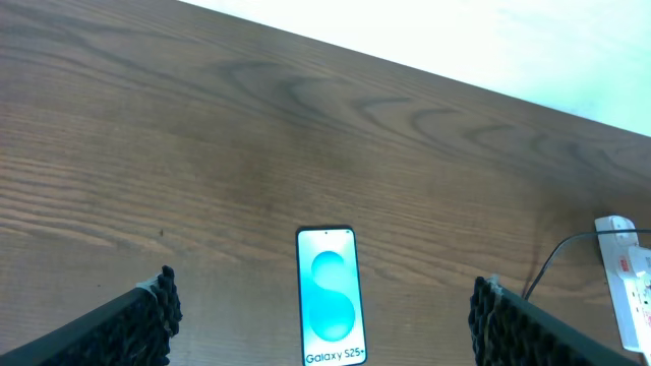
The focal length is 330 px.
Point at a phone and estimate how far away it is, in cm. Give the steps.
Position in the image: (333, 333)
Edge pixels: (299, 297), (360, 294)
Span in pixels = √((360 − 299)² + (297 − 294)²) = 61 px
Real span ≈ 7.4 cm
Distance = focal length × real span / span in pixels = 330 × 7.4 / 61 = 40.0 cm
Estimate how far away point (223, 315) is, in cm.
35.9
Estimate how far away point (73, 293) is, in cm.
32.7
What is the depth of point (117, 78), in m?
0.409
